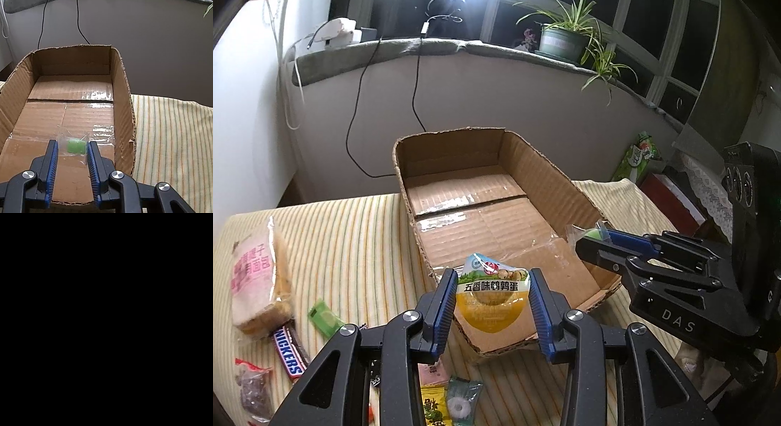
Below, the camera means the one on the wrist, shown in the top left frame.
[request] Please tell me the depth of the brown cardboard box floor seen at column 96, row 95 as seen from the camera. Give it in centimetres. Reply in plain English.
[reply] 26.3 centimeters, roughly.
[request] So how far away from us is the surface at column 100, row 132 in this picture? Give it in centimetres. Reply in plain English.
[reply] I'd estimate 21.3 centimeters.
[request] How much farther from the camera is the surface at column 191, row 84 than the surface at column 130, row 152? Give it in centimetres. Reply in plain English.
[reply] The gap is 42.7 centimeters.
